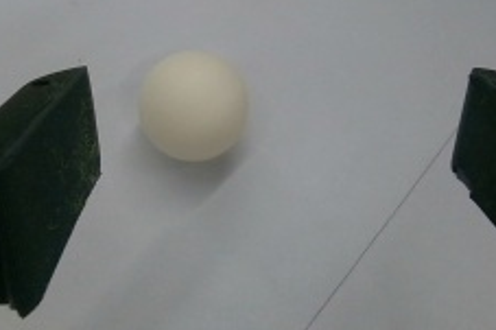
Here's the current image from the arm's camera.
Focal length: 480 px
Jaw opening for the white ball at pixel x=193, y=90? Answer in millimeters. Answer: It measures about 36 mm.
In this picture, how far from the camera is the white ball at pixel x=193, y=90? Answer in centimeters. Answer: Close to 15.9 cm.
